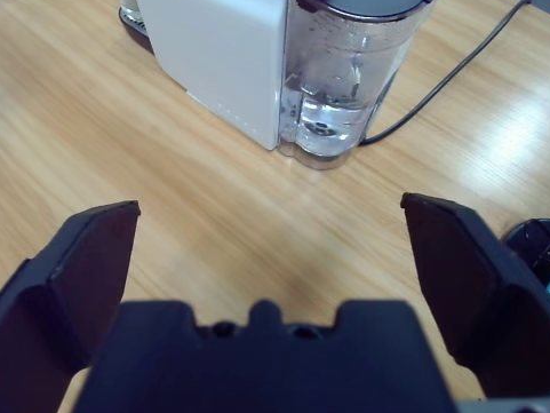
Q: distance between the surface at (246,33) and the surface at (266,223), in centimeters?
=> Best guess: 15.8 cm.
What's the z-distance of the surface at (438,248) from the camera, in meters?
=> I'd estimate 0.098 m.
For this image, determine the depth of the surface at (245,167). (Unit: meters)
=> Roughly 0.346 m from the viewpoint.
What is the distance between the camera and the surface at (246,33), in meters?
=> It's about 0.252 m away.
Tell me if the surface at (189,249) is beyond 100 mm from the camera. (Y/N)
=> Y
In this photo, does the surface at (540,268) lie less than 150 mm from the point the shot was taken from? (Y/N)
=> N
